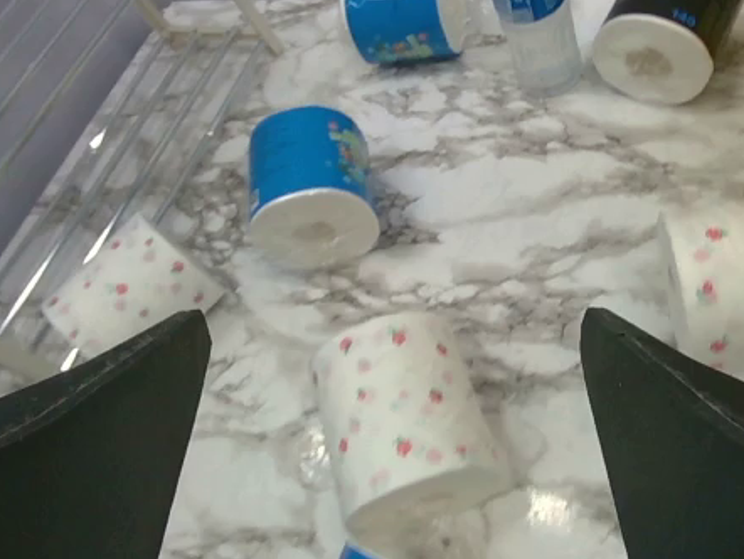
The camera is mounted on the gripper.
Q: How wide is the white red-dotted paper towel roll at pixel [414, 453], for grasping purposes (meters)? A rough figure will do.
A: Roughly 0.10m
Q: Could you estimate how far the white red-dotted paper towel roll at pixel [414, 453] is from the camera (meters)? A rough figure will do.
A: Roughly 0.39m
